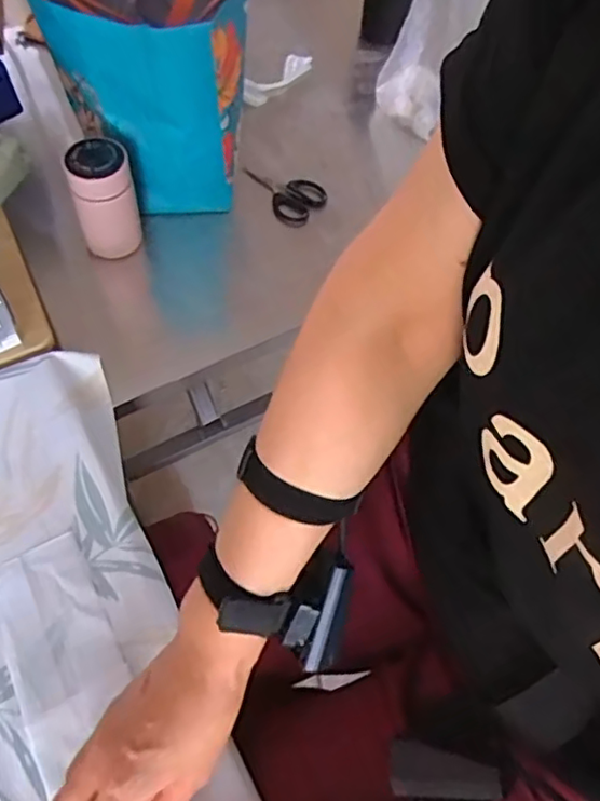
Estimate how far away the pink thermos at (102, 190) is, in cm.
71.3
